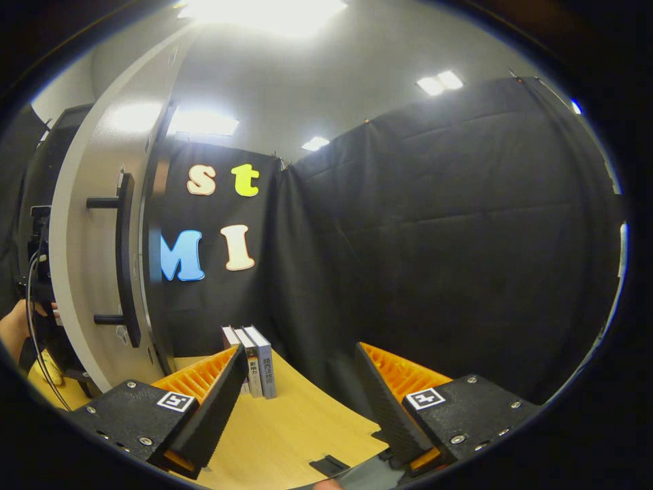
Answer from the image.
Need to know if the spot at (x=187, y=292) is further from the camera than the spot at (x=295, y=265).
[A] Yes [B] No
[B]

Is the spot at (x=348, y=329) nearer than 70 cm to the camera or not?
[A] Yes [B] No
[B]

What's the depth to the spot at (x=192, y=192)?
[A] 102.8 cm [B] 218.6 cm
[A]

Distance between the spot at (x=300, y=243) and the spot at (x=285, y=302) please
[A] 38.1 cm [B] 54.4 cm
[A]

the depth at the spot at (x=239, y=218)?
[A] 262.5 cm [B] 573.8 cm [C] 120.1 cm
[C]

